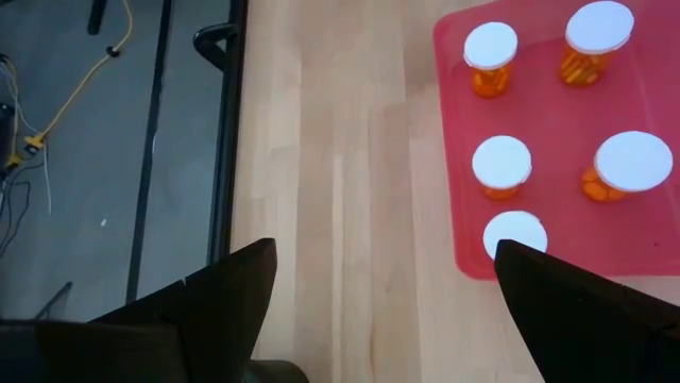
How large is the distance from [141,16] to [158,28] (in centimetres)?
22.4

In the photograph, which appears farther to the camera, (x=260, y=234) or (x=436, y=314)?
(x=260, y=234)

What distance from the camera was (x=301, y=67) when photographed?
0.473m

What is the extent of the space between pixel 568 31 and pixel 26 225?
2.807m

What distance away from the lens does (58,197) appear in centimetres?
203.1

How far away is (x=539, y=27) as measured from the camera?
348mm

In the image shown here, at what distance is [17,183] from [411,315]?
2903 millimetres

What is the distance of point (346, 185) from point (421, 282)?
136 mm

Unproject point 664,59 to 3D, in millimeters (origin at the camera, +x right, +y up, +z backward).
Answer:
(296, 125, -314)

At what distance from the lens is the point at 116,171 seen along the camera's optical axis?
74.78 inches

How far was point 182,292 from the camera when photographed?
7.1 centimetres

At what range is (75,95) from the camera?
2.233 metres

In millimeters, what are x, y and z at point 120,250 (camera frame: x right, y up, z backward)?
(-1133, -281, -1735)

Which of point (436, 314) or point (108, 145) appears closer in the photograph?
point (436, 314)

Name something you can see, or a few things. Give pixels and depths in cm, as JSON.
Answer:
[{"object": "basket", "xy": [457, 202], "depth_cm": 35.4}]

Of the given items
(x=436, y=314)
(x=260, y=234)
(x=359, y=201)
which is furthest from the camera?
(x=260, y=234)

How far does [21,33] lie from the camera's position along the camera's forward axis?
2.696 m

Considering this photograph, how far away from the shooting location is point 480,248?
0.329 m
